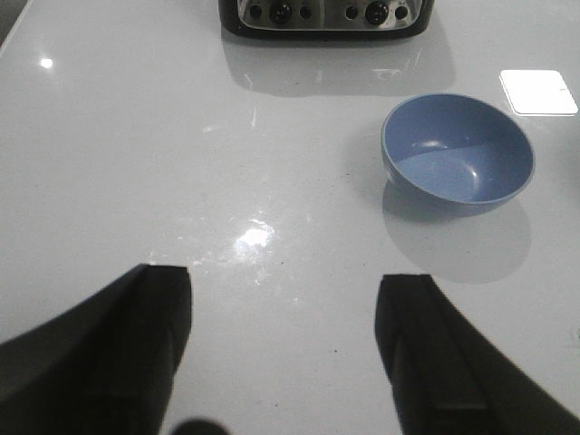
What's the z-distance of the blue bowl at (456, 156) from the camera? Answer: 45.9 cm
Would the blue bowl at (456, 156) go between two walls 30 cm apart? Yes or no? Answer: Yes
